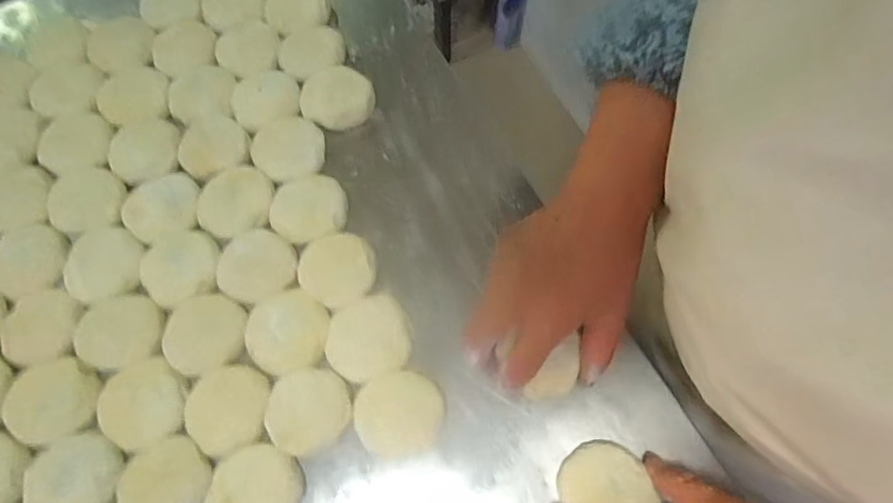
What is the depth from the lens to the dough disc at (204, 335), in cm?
38.4
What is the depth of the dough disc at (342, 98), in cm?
45.5
